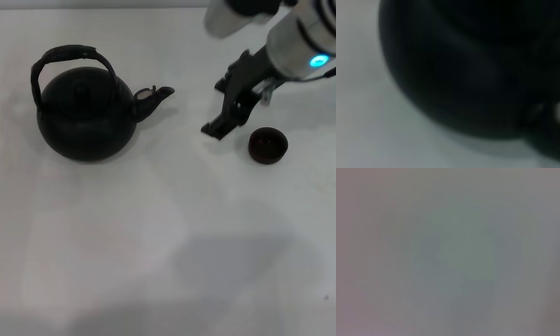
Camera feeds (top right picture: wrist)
So how far away from us is the spot at (356, 9) in this picture? -> Roughly 30.8 cm from the viewpoint.
The spot at (362, 68) and the spot at (500, 155): distance? -> ~9.6 cm
what is distance of the spot at (500, 155) to the camera -> Its depth is about 25.9 cm.
Can you estimate how far the spot at (435, 138) is from the spot at (356, 9)? -> It comes to 9.6 cm.
In this image, is the spot at (362, 68) over 50 cm away from the camera? -> No.
